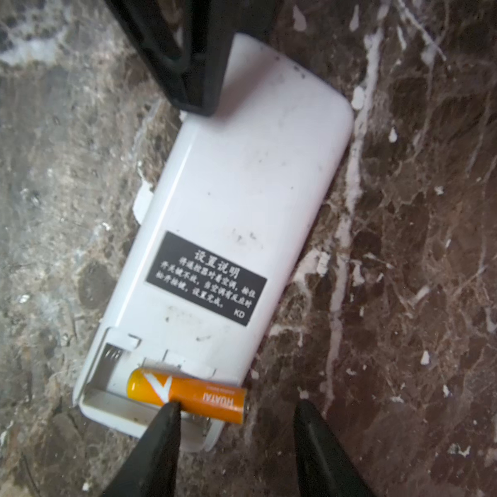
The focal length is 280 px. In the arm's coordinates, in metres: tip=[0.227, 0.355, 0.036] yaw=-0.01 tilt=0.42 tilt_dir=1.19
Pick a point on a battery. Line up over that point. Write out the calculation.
Battery: at (209, 399)
Spot straight below the gripper: (231, 417)
Error right in the image: about -0.008 m
Error up in the image: about 0.007 m
Image right, in the arm's axes = (cos(yaw), sin(yaw)) = (cos(-0.01), sin(-0.01)) = (1.000, -0.010)
Image up, in the arm's axes = (-sin(yaw), cos(yaw)) = (0.010, 1.000)
Move = error right * image right + error up * image up = -0.008 * (1.000, -0.010) + 0.007 * (0.010, 1.000) = (-0.008, 0.007) m
New position = tip + move = (0.227, 0.355) + (-0.008, 0.007) = (0.219, 0.362) m
Distance to move = sqrt((-0.008)^2 + 0.007^2) = 0.011 m
Lined up before the move (within 0.02 m)? 0.011 < 0.02, so yes
